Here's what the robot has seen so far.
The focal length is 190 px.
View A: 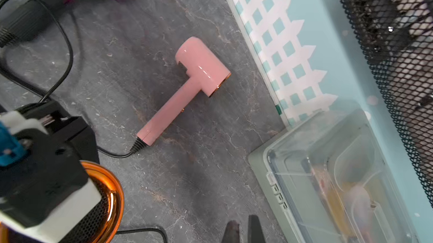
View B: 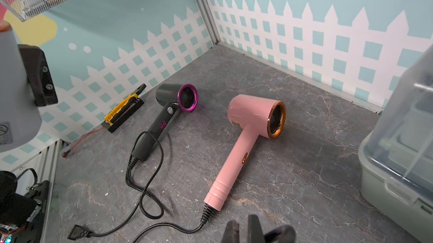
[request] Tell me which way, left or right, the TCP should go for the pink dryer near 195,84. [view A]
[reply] Left
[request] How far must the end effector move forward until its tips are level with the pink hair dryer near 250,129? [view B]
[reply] 280 mm
